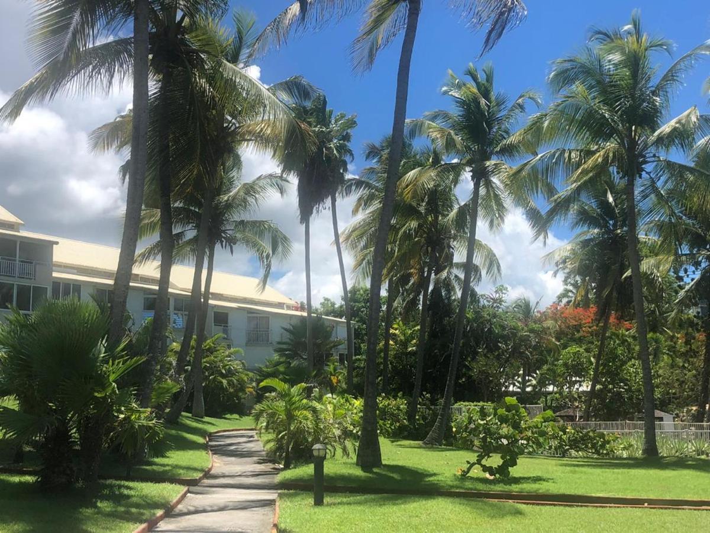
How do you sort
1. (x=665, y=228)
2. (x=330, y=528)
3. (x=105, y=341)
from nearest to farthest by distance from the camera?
1. (x=330, y=528)
2. (x=105, y=341)
3. (x=665, y=228)

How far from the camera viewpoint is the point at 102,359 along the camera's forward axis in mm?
10055

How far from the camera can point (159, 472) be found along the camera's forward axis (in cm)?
1323

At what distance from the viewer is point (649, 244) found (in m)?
28.3

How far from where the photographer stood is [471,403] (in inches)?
1061

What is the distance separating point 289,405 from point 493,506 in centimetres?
602

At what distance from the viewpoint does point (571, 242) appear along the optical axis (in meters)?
27.8

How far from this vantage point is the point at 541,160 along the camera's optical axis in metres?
19.1

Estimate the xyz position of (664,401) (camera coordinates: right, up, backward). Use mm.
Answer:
(16295, -7082, -35188)

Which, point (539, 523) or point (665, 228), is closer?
point (539, 523)

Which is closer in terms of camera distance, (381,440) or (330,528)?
(330,528)

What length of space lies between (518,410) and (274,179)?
15.9 meters

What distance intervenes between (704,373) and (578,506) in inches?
676

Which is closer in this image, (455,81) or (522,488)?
(522,488)

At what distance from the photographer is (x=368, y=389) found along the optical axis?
1484 cm

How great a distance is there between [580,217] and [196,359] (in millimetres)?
15833

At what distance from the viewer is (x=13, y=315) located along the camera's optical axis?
10305mm

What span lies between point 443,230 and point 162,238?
12355mm

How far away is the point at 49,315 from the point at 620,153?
51.8 feet

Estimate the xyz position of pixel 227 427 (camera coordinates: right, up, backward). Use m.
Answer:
(-5.59, -7.06, -29.30)

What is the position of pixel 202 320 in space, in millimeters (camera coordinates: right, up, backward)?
(-5817, -2036, -25438)

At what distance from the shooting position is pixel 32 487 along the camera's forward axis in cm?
986

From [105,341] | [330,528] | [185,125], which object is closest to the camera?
[330,528]
